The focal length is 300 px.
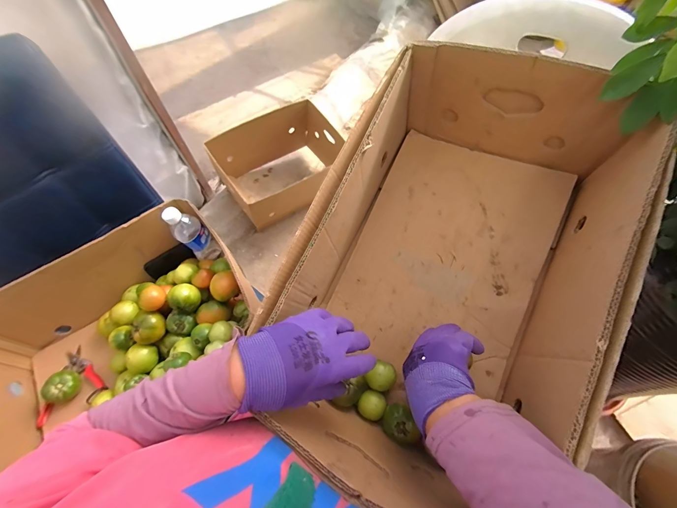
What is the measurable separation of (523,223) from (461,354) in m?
0.276

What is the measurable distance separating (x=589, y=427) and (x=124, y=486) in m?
0.372

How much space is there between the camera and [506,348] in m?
0.434

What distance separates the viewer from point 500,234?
1.576 ft

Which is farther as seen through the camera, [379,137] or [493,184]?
[493,184]

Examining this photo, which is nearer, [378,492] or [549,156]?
[378,492]

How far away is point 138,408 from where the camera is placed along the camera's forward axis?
0.305 meters

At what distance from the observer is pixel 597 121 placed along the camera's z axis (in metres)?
0.385

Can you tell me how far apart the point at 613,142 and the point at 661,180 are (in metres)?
0.137

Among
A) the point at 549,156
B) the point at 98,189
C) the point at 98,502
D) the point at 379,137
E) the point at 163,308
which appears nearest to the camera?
the point at 98,502

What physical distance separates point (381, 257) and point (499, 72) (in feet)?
1.014

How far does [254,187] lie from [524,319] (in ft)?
3.994

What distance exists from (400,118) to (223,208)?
1004mm

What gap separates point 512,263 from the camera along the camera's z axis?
0.462 m

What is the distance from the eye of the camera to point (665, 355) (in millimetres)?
531

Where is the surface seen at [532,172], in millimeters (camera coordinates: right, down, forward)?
(316, -133, 485)

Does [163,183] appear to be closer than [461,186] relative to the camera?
No

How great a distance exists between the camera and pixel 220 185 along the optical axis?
1399 mm

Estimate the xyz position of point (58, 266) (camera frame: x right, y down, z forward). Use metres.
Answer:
(-0.529, 0.023, 0.560)

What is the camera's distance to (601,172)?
0.417 metres

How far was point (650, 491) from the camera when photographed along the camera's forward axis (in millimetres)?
577

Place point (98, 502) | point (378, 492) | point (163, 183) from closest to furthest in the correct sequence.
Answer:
point (98, 502), point (378, 492), point (163, 183)

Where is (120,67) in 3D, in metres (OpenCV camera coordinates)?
(-0.678, -0.582, 0.924)
